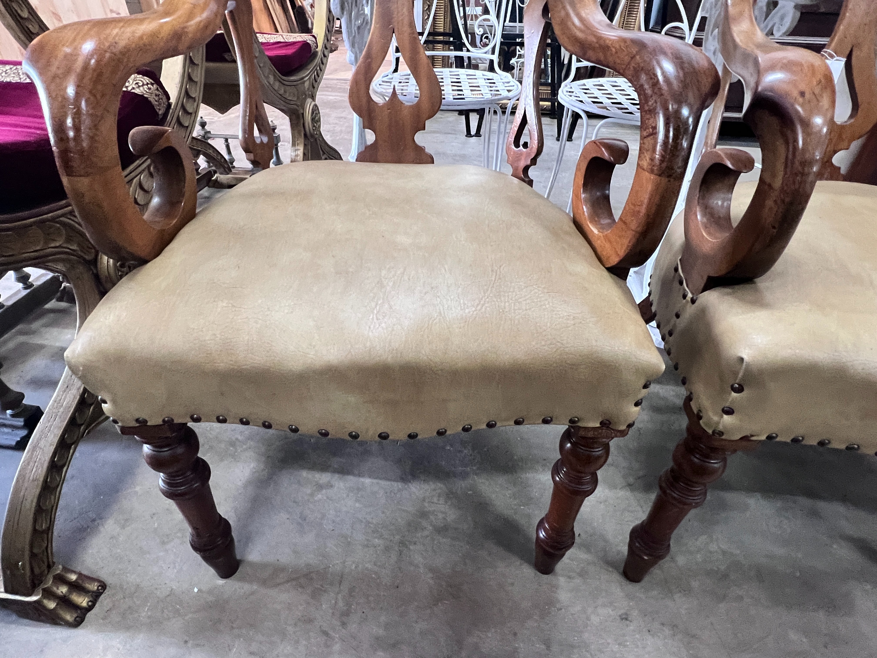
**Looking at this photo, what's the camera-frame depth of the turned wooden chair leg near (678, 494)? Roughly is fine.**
774 millimetres

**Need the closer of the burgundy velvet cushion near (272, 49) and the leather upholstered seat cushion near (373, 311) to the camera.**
the leather upholstered seat cushion

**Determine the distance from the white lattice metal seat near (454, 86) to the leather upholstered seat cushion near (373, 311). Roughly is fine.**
1141 millimetres

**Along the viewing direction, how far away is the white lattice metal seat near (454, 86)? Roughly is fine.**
1586 millimetres

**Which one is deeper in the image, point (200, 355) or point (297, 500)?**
point (297, 500)

